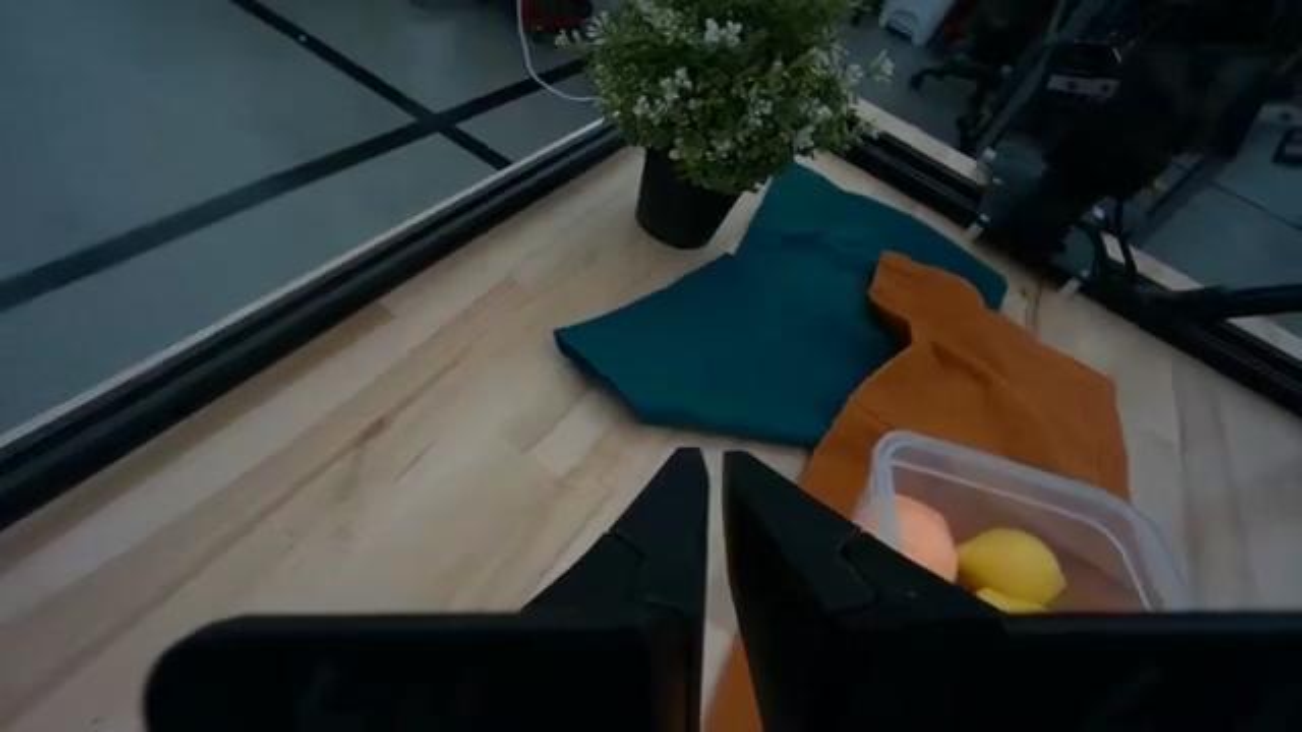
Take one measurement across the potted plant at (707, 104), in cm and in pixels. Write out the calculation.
True size ≈ 14.1 cm
Edges: (627, 138), (841, 48)
Size in the image = √((841 − 627)² + (138 − 48)²) = 232 px
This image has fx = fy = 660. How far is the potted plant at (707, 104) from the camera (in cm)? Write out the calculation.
Depth = focal length × true size / size in the image = 660 × 14.1 / 232 = 40.1 cm
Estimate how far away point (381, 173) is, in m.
1.903
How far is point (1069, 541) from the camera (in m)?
0.360
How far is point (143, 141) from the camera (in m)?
1.706
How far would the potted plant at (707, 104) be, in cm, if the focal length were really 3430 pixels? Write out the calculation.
Depth = focal length × true size / size in the image = 3430 × 14.1 / 232 = 208.5 cm
